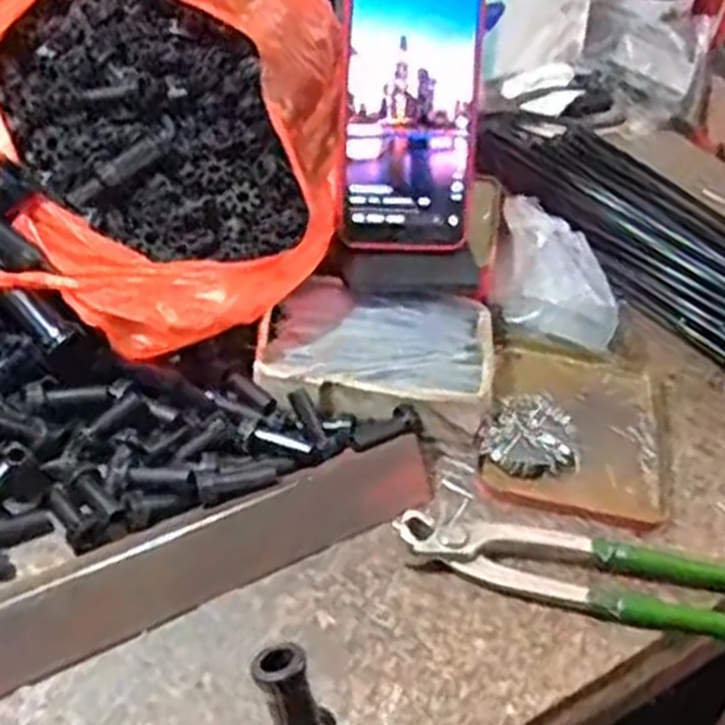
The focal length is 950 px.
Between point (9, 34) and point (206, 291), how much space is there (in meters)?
0.199

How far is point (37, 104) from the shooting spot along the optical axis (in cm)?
52.8

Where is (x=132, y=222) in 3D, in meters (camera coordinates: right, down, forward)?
(-0.128, -0.078, 0.527)

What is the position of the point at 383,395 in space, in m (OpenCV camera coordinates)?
(0.011, 0.017, 0.510)

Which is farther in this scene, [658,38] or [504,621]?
[658,38]

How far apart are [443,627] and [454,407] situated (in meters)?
0.118

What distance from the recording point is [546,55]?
2.619 feet

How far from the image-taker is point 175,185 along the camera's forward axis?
1.751 feet

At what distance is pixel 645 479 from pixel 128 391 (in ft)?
0.923

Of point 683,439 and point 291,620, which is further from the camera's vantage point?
point 683,439

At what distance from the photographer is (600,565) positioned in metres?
0.475

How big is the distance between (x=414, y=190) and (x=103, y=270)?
18.1 cm

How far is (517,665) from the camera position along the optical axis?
17.20 inches

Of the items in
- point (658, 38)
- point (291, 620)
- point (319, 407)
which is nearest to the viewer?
point (291, 620)

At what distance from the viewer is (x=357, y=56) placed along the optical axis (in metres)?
0.520

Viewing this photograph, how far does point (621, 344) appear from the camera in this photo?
607 mm

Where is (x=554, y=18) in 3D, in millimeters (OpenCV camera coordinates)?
(159, -286, 782)

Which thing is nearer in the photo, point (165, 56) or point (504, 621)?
point (504, 621)

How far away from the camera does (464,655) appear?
43.9 cm

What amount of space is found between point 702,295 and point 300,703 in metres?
0.442

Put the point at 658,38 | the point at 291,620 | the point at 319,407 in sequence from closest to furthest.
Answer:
the point at 291,620 → the point at 319,407 → the point at 658,38

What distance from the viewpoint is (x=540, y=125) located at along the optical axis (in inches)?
30.71

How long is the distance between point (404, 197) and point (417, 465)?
0.154 meters
